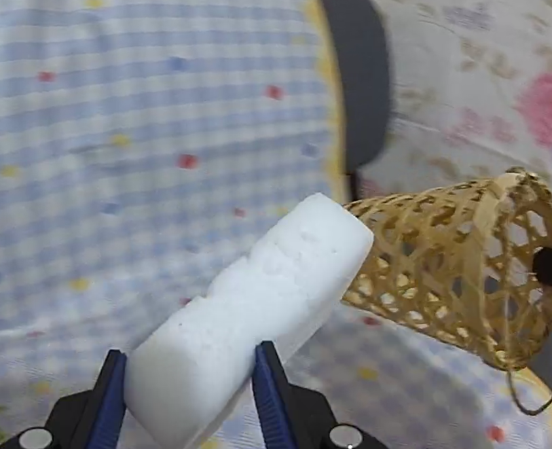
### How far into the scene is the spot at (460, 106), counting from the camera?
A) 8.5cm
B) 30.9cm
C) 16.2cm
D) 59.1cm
D

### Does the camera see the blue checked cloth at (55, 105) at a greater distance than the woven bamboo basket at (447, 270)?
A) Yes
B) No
A

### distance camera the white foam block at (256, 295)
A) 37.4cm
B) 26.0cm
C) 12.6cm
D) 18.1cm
C

